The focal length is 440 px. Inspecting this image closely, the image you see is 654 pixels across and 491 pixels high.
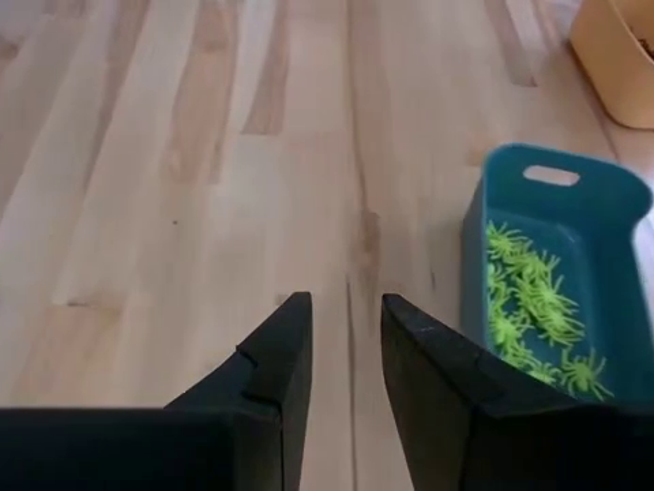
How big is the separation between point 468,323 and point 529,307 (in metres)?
0.049

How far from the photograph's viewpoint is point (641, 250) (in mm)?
315

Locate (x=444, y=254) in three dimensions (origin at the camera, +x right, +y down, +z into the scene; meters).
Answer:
(0.077, 0.006, 0.296)

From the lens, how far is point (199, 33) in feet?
1.259

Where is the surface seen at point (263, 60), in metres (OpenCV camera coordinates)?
(-0.054, -0.157, 0.375)

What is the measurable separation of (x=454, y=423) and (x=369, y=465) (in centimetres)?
18.1

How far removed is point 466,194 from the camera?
0.324m

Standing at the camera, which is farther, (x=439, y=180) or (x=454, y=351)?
(x=439, y=180)

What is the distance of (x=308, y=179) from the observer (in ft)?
1.034

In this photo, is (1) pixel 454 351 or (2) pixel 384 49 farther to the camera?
(2) pixel 384 49

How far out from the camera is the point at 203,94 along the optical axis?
347 mm

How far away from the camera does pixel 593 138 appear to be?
0.368 metres

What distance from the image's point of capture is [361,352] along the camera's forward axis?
0.256 m

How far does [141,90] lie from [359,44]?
0.632ft

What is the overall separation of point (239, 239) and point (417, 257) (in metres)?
0.116

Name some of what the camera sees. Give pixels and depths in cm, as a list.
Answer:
- teal bin (560, 205): 29.7 cm

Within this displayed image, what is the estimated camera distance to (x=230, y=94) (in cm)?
35.0

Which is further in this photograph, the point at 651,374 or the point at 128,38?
the point at 128,38
